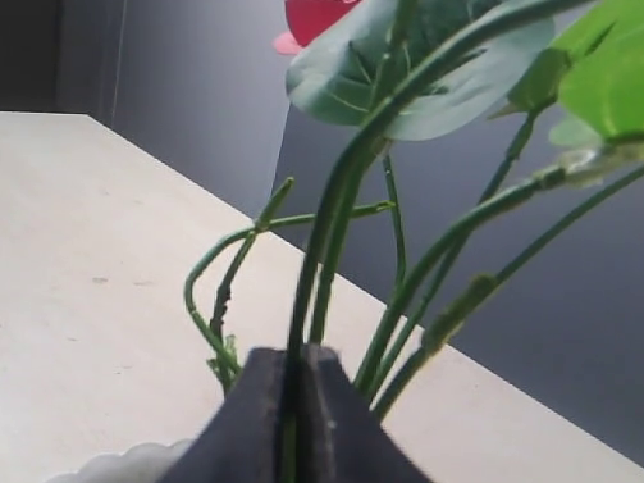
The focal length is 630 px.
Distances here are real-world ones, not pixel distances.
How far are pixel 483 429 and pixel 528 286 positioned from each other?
0.369 m

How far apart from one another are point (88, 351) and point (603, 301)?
0.531m

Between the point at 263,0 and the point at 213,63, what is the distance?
0.610 ft

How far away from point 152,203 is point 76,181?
82 millimetres

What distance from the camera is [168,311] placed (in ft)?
1.412

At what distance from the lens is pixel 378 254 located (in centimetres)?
78.9

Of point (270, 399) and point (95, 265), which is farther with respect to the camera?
point (95, 265)

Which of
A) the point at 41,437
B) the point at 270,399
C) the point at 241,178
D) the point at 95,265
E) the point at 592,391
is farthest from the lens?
the point at 241,178

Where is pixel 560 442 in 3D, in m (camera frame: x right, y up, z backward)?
(0.146, -0.123, -0.402)

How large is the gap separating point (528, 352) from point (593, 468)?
363 mm

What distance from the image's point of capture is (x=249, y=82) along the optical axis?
1169 mm

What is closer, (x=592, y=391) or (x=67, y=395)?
(x=67, y=395)

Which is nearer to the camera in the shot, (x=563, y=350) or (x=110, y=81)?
(x=563, y=350)

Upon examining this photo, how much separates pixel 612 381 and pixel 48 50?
1.610 metres

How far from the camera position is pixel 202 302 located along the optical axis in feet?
1.486

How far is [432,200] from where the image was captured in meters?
0.742

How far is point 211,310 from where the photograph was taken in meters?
0.447

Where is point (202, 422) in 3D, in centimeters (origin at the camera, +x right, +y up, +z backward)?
(-6.3, -9.6, -33.6)

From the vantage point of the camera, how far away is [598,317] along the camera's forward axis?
686mm

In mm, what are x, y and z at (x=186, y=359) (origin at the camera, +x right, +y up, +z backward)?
(-83, -72, -385)

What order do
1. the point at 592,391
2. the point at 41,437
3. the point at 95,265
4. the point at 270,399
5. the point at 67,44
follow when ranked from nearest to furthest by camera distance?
the point at 270,399 → the point at 41,437 → the point at 95,265 → the point at 592,391 → the point at 67,44

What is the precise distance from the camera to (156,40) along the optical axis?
1.387 metres

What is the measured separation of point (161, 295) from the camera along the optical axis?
0.450 m
